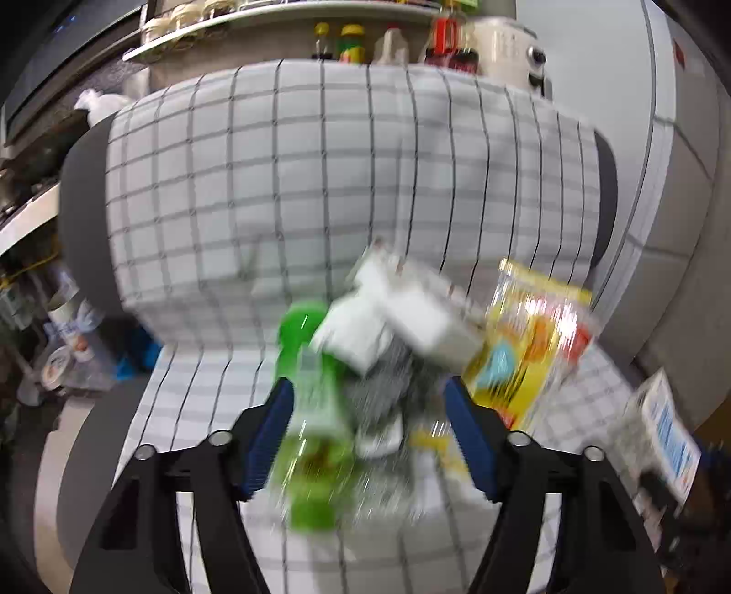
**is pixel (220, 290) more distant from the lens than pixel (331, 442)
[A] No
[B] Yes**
B

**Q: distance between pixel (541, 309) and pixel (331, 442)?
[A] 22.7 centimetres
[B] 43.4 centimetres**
A

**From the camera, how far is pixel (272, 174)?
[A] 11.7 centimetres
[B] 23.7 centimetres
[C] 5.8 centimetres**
B

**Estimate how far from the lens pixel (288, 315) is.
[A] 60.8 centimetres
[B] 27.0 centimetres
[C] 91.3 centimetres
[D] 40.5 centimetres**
B

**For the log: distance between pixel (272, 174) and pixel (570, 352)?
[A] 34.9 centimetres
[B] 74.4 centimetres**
A

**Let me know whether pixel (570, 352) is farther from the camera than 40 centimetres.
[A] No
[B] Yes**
A

